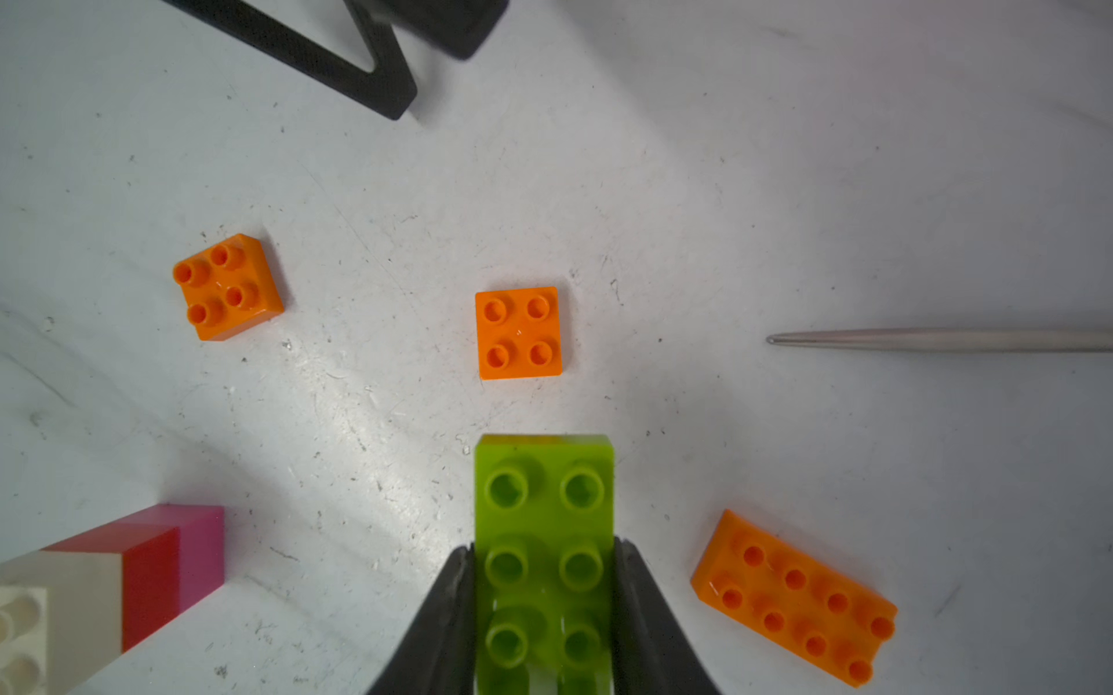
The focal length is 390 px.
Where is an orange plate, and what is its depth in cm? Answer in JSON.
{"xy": [755, 577], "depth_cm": 14.1}
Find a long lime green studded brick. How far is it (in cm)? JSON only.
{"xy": [542, 479], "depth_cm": 8.4}
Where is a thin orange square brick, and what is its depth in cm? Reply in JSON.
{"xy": [226, 281], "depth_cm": 15.3}
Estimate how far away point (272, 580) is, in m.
0.160
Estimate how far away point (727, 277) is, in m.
0.154
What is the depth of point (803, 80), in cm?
15.5
